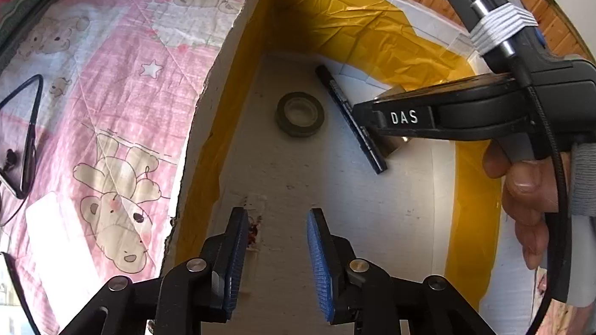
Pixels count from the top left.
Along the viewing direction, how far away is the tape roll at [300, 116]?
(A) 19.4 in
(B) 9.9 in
B
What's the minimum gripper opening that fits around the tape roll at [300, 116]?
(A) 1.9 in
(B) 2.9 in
A
